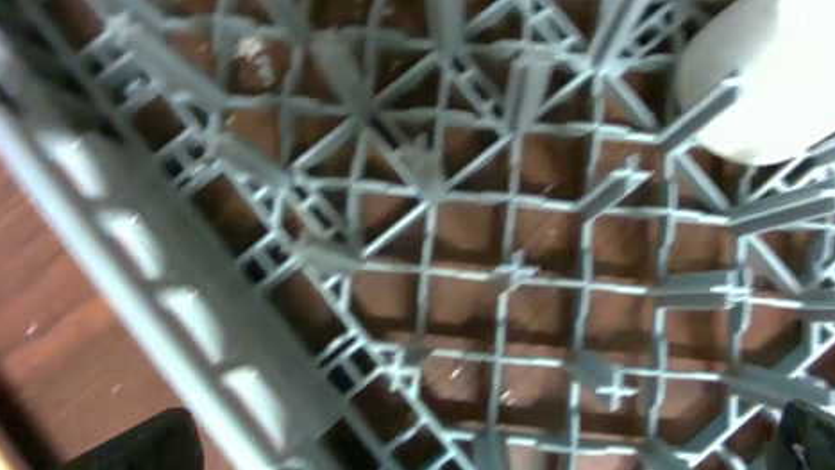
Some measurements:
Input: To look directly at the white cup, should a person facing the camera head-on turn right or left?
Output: left
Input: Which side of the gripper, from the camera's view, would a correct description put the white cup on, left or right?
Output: right
